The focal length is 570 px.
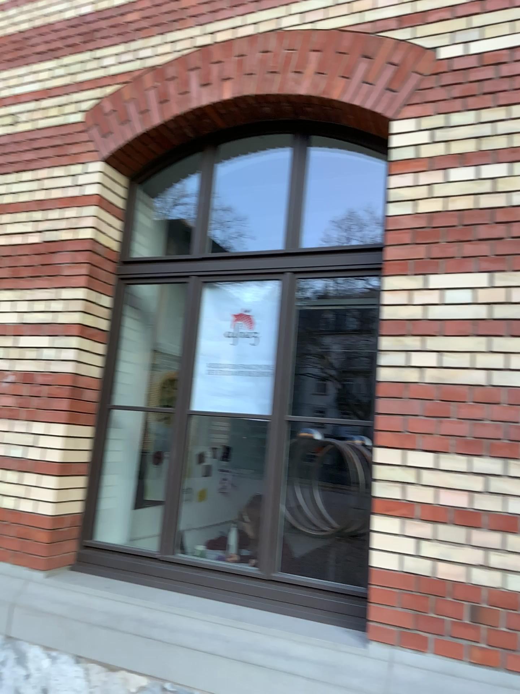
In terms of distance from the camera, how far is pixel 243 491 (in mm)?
4320

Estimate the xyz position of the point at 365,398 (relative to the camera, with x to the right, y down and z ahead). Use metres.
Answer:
(0.48, 0.26, 2.56)

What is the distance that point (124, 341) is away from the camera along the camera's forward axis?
3850 mm

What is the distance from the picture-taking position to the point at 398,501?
2420mm

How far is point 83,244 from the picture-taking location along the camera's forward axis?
133 inches

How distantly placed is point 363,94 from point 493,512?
2.03 meters

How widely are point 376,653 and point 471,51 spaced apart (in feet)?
8.78

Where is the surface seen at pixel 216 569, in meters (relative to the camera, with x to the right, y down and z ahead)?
(-0.21, 1.15, 2.89)

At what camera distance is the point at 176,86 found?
330cm

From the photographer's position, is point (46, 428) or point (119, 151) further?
point (119, 151)

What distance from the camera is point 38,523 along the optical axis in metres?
3.09

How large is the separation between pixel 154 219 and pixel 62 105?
1.20 meters

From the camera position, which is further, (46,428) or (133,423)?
(133,423)

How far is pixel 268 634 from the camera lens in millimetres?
2480

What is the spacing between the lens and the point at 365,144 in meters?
3.12

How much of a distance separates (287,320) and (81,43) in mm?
2275

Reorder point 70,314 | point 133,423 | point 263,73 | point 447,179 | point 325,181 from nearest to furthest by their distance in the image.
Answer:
point 447,179 → point 263,73 → point 70,314 → point 133,423 → point 325,181

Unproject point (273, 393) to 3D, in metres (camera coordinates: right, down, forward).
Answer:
(0.08, 0.28, 2.98)

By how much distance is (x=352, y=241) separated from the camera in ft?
14.7

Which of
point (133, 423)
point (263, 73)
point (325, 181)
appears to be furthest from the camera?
point (325, 181)

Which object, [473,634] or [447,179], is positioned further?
[447,179]

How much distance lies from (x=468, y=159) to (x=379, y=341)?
2.97 ft

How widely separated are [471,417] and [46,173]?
9.24 feet
